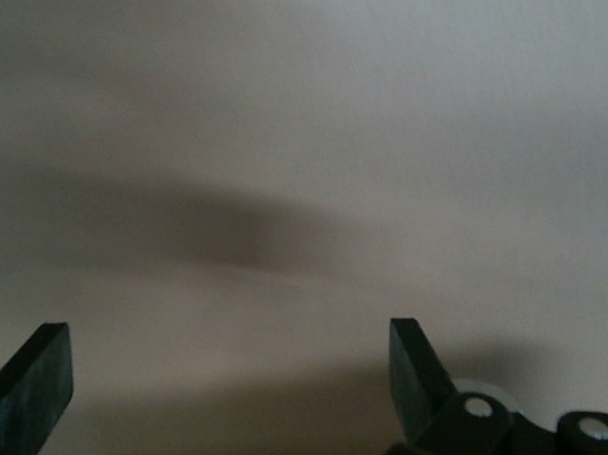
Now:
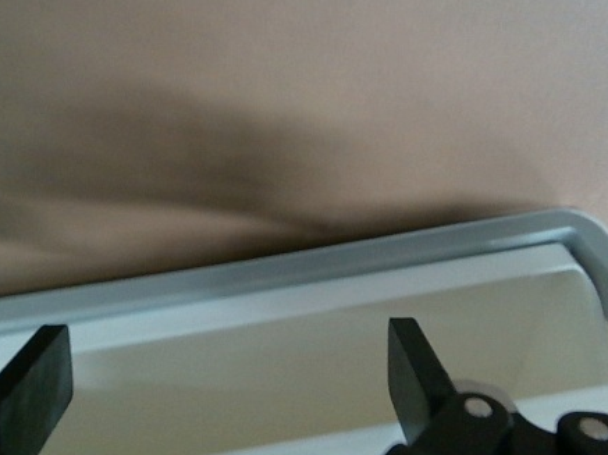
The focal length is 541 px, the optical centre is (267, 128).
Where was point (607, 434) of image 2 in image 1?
on the gripper
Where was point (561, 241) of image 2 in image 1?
out of view
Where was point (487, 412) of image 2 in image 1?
on the gripper
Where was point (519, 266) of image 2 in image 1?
out of view
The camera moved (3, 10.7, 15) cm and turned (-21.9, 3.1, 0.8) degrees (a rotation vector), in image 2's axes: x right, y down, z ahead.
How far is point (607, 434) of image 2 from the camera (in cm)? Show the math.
Same point in image 1: it moves with the camera, so can't triangulate
Depth by eye ≈ 9.2 cm
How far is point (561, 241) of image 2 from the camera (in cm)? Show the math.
Same point in image 1: out of view, so can't triangulate
Depth by eye ≈ 19.6 cm
